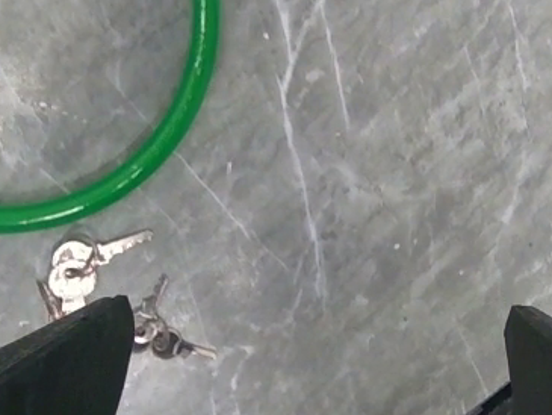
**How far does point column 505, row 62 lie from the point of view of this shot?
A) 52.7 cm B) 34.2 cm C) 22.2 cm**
B

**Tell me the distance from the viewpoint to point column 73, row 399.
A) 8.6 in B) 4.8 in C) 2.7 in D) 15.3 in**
B

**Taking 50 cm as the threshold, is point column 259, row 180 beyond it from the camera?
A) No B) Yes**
A

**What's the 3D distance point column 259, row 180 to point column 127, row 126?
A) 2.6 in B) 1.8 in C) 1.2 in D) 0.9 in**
A

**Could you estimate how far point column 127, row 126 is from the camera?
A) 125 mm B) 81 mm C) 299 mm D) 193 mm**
C

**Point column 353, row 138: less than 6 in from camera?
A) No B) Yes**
A

